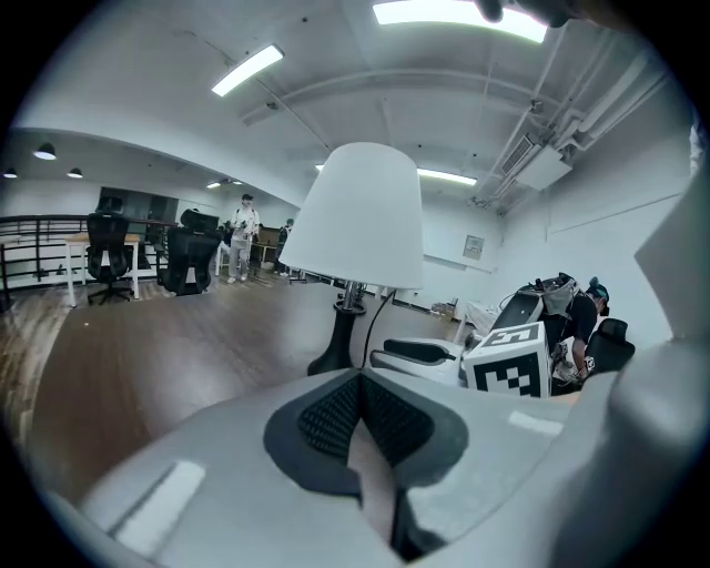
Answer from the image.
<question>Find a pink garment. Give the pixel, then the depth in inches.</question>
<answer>I'd need a view that shows the pink garment, and this one doesn't.</answer>
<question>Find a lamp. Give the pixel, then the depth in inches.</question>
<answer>column 356, row 216, 6.4 in</answer>
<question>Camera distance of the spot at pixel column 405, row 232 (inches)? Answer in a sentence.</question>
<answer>The spot at pixel column 405, row 232 is at a depth of 6.9 in.</answer>
